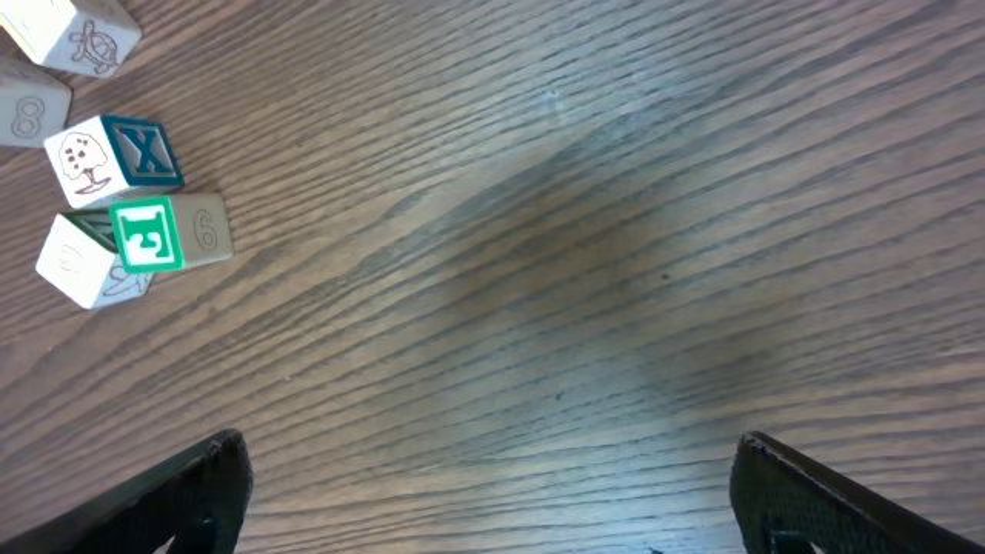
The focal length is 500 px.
Once the photo is flipped top to bottom, which side of the frame holds the wooden block near (170, 228), left or right?
a. right
b. left
Answer:
b. left
In a left-right flipped copy of this image, is the gripper to the right or left of the blue-L block near (139, 137)?
a. left
b. right
Answer:
a. left
Ranked by vertical place in the image, with rank 1 nearest the top edge, which of the blue-L block near (139, 137) or the wooden block near (170, 228) has the lower-numbered rank?
a. the blue-L block
b. the wooden block
Answer:
a. the blue-L block
Ranking the objects by how close they appear to the image's bottom edge, closest first, does the blue-L block near (139, 137) rank above the wooden block near (170, 228)?
a. yes
b. no
Answer:
b. no
